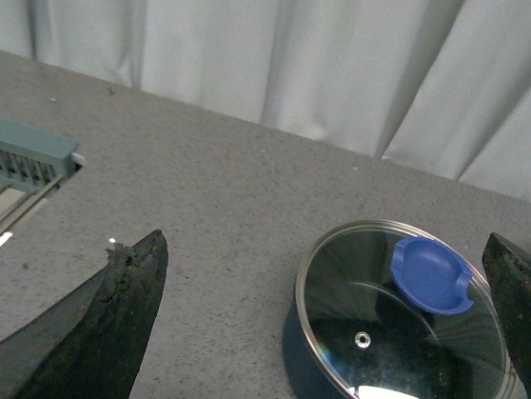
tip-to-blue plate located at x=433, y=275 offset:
right: 9.3 cm, down: 12.7 cm, forward: 11.7 cm
